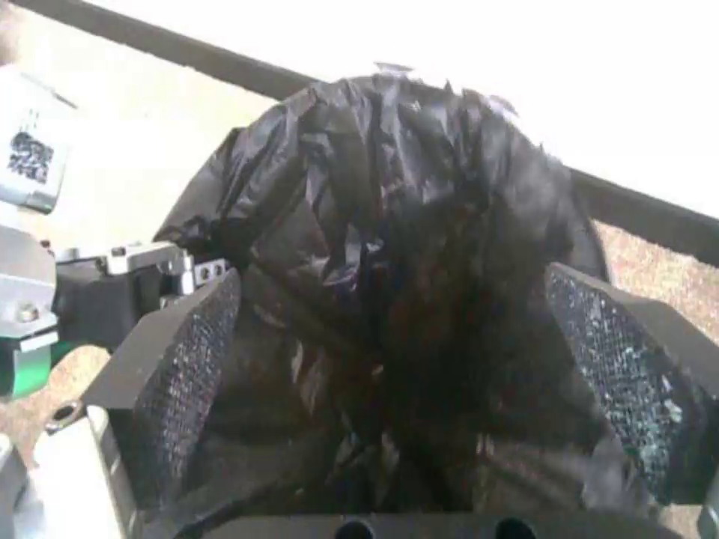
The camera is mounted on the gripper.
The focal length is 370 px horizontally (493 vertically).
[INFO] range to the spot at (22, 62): 721 millimeters
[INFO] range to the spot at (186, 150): 625 millimeters
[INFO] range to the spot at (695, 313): 480 millimeters
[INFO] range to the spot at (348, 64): 553 millimeters
